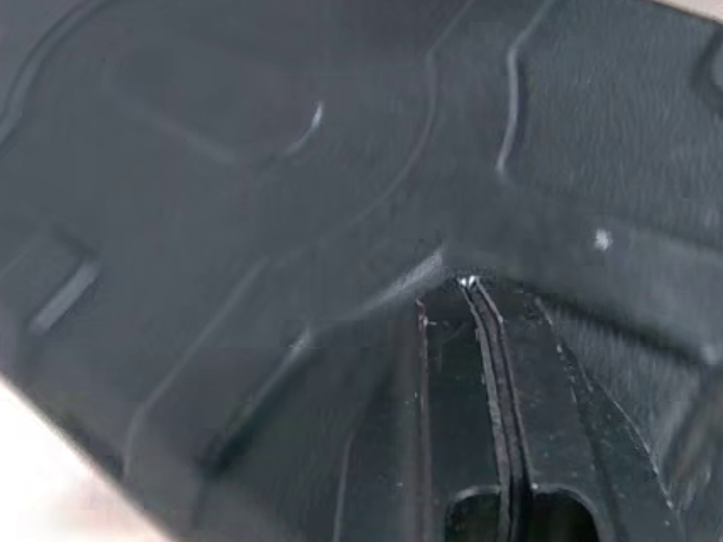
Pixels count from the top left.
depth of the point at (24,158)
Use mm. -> Estimated at 151 mm.
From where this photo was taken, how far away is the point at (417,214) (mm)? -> 114 mm or so.
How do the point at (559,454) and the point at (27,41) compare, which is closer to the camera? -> Closer: the point at (559,454)
